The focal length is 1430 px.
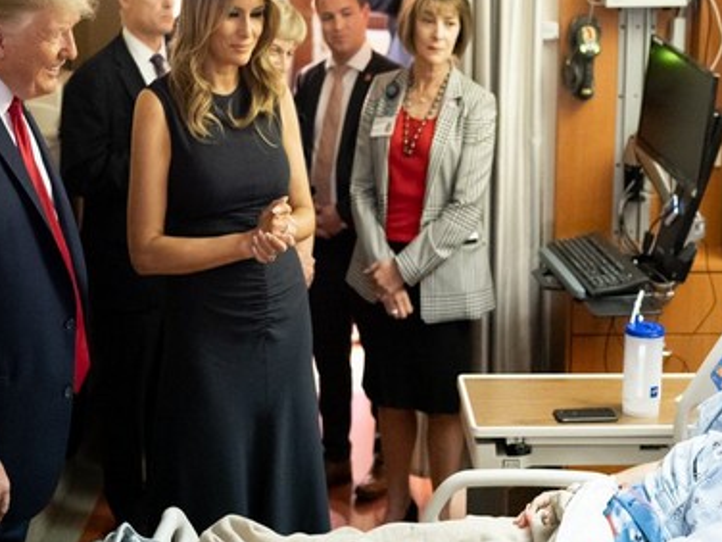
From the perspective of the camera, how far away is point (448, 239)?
11.9 feet

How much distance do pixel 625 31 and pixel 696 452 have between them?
6.61 ft

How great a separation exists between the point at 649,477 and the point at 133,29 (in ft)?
6.58

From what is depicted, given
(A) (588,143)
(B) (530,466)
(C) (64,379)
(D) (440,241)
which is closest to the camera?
(C) (64,379)

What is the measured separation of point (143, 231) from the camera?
288cm

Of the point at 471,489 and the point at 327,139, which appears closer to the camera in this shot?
the point at 471,489

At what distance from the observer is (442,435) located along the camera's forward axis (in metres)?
3.83

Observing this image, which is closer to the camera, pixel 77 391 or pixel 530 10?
pixel 77 391

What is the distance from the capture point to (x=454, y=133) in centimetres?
365

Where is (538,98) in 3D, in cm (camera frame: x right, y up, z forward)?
(51, 50, 411)

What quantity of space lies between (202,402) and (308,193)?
0.52 m

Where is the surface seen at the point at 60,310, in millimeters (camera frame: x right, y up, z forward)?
(-529, -69, 2517)

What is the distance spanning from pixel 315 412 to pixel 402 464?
2.73 feet

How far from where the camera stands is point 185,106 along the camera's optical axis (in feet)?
9.40

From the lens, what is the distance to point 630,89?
13.9 feet

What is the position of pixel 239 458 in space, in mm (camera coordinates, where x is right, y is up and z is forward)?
(-256, -393, 3012)

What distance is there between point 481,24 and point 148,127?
4.86 ft

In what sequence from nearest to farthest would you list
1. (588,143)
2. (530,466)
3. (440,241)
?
(530,466), (440,241), (588,143)

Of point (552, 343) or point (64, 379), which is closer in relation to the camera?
point (64, 379)

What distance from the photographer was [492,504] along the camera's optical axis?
11.5 ft

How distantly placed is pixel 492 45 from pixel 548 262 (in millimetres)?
656

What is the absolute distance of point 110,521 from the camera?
421cm

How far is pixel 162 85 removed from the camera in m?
2.90
